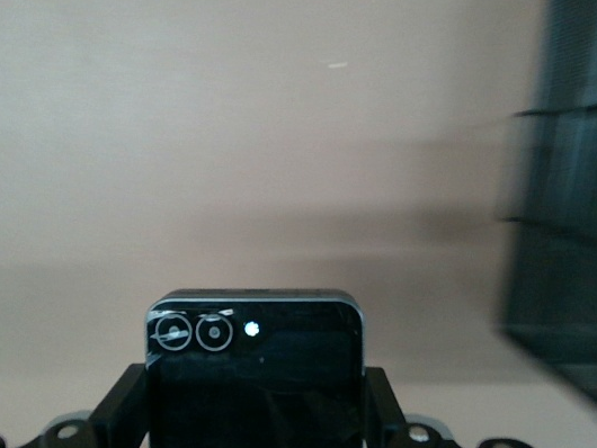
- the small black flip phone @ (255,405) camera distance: 14.0 centimetres
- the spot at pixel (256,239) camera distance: 35.8 centimetres
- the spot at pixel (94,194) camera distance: 33.7 centimetres
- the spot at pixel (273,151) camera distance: 34.6 centimetres
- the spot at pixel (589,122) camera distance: 28.3 centimetres
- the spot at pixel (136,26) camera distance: 31.8 centimetres
